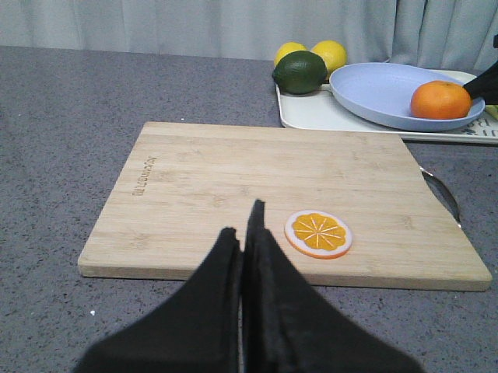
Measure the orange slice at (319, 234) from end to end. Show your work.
Actual size ≈ 5.7 cm
Edge pixels: (285, 223), (350, 245)
Apparent size = sqrt((350 - 285)^2 + (245 - 223)^2) = 69 px
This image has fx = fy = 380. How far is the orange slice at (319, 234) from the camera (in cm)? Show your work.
Depth = focal length * actual size / apparent size = 380 * 5.7 / 69 = 31.4 cm
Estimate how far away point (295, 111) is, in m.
0.574
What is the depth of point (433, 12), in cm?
72.5
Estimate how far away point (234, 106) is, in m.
0.580
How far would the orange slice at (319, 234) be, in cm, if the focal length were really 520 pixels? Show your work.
Depth = focal length * actual size / apparent size = 520 * 5.7 / 69 = 43.0 cm
